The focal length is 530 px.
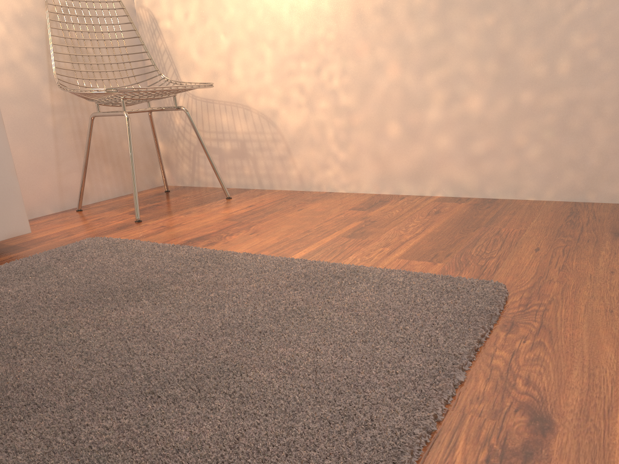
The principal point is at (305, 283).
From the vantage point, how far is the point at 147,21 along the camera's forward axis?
247 centimetres

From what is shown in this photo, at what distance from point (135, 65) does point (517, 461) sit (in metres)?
2.50

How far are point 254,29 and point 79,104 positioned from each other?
81cm

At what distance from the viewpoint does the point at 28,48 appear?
2.07 m

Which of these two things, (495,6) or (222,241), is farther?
(495,6)

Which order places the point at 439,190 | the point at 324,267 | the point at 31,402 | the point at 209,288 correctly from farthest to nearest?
1. the point at 439,190
2. the point at 324,267
3. the point at 209,288
4. the point at 31,402

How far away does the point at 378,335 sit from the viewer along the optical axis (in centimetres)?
92

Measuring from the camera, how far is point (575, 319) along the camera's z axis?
3.15 ft

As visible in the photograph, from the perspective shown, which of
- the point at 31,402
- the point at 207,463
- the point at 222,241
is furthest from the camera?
the point at 222,241

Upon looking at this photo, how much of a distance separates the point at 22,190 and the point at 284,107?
3.64ft

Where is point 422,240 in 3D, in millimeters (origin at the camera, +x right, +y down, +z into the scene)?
(329, -123, 1504)

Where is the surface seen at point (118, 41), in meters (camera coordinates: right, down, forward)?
(-0.85, -1.10, 2.42)

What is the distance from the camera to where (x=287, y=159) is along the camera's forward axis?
233 centimetres

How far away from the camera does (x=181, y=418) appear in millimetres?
715

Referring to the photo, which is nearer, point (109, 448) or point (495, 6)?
point (109, 448)

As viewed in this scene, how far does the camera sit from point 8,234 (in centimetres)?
163

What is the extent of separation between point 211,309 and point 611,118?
4.68 feet

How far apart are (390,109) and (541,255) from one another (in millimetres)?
964

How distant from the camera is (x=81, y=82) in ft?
7.49

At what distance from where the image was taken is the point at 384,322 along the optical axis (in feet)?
3.13

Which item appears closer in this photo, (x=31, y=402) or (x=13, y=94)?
(x=31, y=402)

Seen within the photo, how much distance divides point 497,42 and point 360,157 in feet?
2.09

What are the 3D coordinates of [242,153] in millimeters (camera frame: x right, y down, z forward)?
(-291, -597, 2447)
